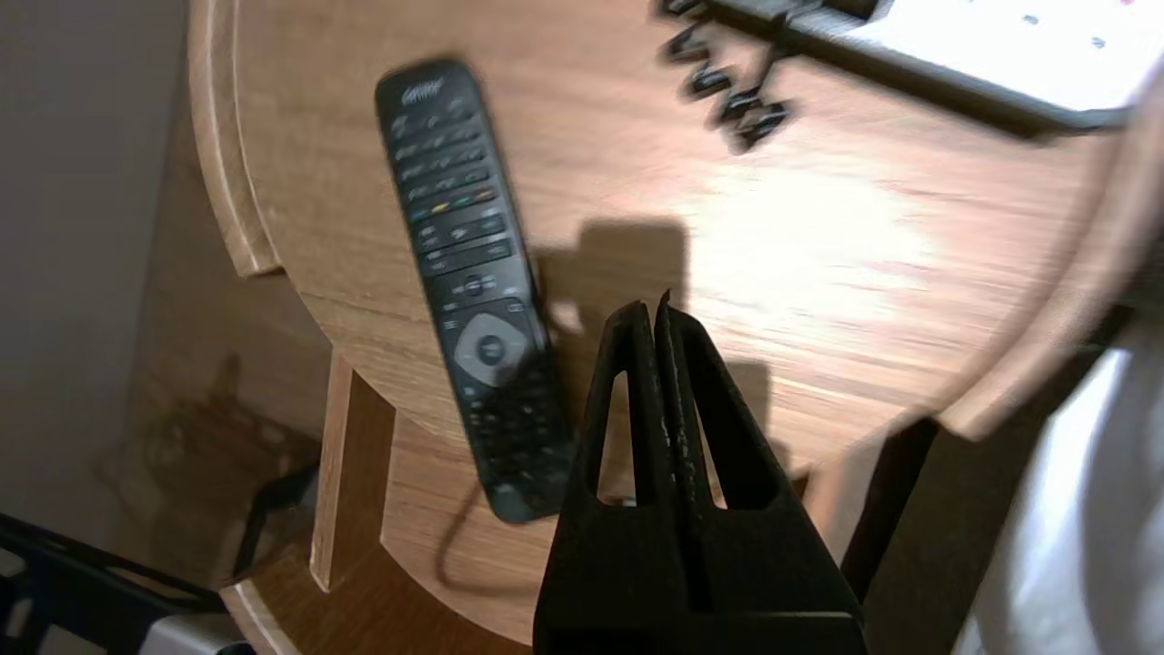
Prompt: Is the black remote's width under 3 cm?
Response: No

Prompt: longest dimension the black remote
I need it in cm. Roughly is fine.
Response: 20

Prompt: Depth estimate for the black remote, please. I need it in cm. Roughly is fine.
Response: 25

